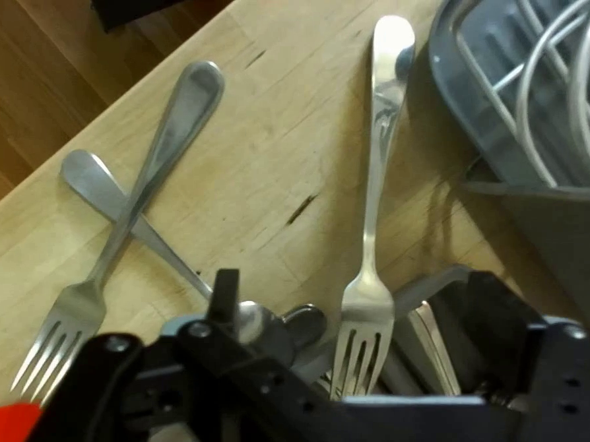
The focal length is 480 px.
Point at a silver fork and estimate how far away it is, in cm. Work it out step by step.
Location: (76, 314)
Endpoints: (29, 398), (215, 66)
Size in the image = sqrt((215 - 29)^2 + (398 - 66)^2) = 381 px
Physical size ≈ 20.7 cm
Distance from the camera = focal length * physical size / size in the image = 480 * 20.7 / 381 = 26.1 cm
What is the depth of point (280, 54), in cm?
24.8
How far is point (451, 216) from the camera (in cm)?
26.9
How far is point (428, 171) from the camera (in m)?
0.264
